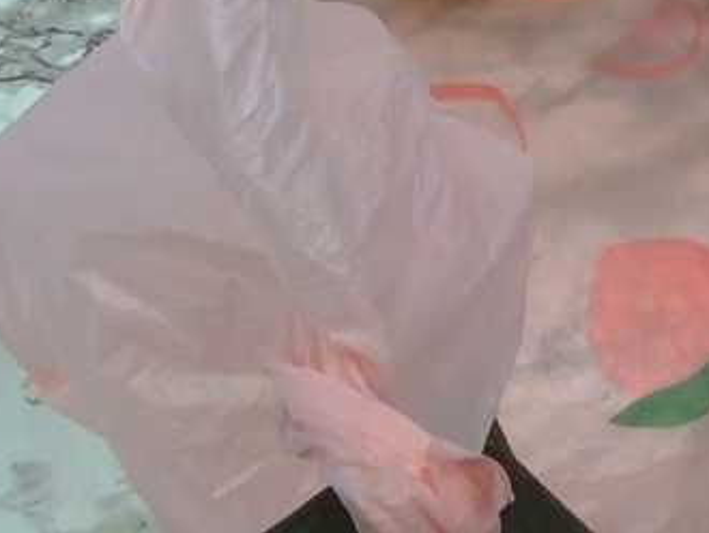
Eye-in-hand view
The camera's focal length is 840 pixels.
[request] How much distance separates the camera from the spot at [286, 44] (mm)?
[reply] That's 100 millimetres.
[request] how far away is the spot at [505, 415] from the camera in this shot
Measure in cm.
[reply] The depth is 29.5 centimetres.
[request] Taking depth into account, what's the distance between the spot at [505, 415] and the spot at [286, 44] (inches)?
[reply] Roughly 8.6 inches.
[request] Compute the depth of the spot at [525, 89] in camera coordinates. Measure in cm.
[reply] I'd estimate 34.3 centimetres.
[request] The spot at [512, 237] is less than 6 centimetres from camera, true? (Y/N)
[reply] N
